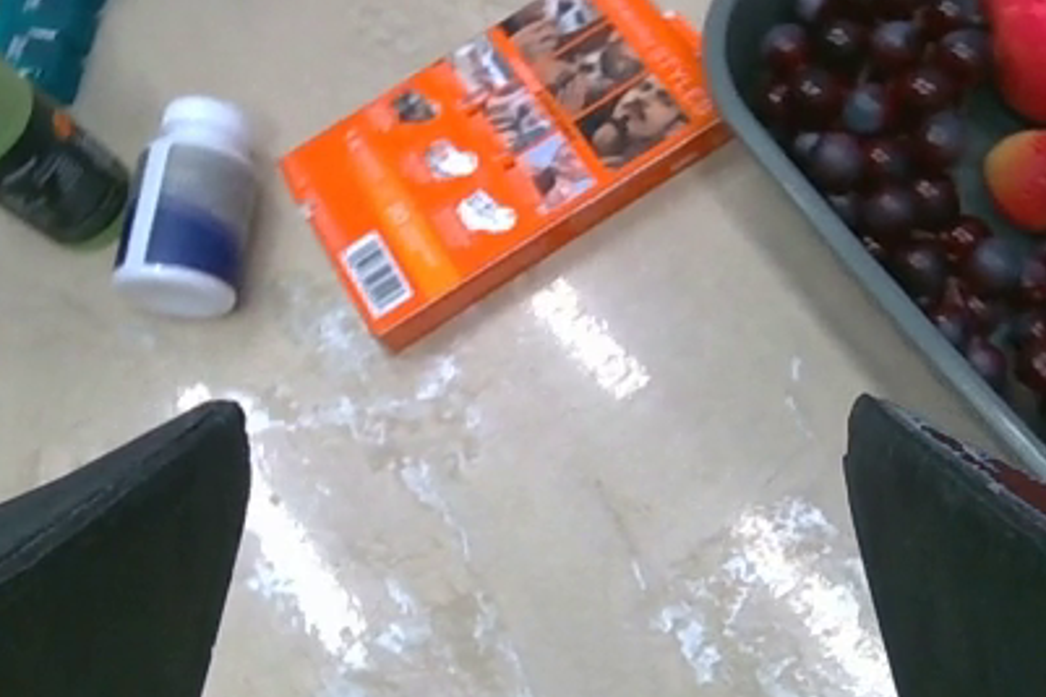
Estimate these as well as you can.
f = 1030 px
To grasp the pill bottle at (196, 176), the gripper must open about 4.7 cm.
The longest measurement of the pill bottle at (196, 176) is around 9.4 cm.
